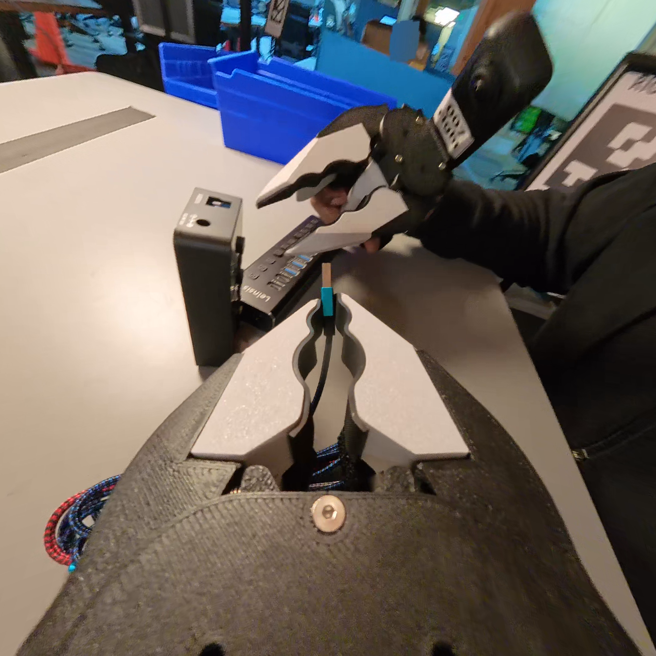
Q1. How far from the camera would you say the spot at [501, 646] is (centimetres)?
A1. 3.7 centimetres.

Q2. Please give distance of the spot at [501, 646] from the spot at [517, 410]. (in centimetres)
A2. 24.6 centimetres.

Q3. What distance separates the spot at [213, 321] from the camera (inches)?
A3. 6.2 inches.

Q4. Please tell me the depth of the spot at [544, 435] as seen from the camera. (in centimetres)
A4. 22.6 centimetres.

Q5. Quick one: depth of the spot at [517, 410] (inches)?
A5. 9.3 inches.

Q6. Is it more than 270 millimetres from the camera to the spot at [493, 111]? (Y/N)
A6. N.

